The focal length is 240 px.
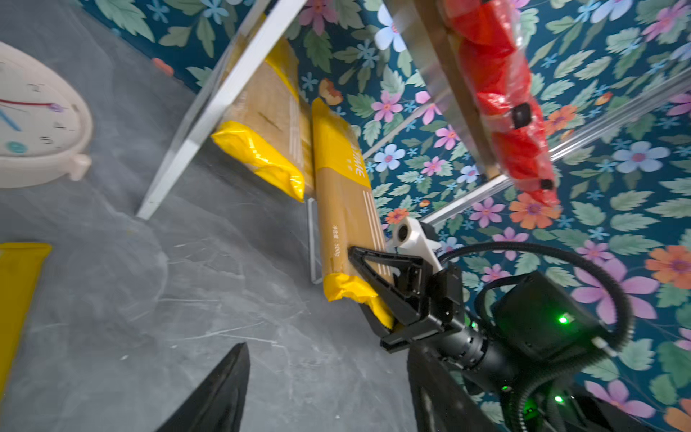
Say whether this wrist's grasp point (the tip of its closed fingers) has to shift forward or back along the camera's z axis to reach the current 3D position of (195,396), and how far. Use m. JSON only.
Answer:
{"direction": "back", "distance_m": 0.030}

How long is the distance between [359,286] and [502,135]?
0.538ft

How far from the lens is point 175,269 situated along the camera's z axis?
0.281 metres

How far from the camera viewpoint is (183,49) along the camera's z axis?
0.423 meters

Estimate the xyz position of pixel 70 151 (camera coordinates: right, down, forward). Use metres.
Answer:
(-0.239, -0.058, 0.221)

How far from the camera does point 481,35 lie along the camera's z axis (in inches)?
5.61

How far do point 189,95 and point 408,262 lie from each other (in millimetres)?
460

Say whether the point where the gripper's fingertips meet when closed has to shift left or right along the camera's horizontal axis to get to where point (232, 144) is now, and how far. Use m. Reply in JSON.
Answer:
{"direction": "left", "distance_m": 0.074}

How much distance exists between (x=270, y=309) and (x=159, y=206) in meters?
0.194

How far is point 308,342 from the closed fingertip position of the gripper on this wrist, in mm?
319

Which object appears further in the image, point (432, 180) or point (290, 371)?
point (432, 180)

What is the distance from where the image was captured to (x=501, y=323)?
0.230m

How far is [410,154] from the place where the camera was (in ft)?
2.252

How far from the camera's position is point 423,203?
2.808ft

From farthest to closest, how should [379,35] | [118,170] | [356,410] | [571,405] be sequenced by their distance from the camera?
[379,35] → [356,410] → [118,170] → [571,405]

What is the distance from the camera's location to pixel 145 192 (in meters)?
0.293

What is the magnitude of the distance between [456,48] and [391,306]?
0.196m

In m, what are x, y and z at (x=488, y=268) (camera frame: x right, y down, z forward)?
(0.488, 0.145, 0.746)

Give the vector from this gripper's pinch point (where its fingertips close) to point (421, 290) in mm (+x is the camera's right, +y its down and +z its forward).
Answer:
(82, 10, 124)

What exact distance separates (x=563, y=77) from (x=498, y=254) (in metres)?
0.447

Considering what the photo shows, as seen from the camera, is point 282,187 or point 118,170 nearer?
point 282,187

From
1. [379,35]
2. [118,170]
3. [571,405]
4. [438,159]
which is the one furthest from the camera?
[438,159]

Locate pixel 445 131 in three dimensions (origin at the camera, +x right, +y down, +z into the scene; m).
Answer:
(0.303, -0.217, 0.643)

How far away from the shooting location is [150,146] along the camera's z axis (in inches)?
12.88

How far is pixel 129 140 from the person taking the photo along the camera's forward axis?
30.9 cm

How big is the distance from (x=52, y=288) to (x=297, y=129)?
24.9 centimetres

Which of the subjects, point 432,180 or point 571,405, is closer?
point 571,405
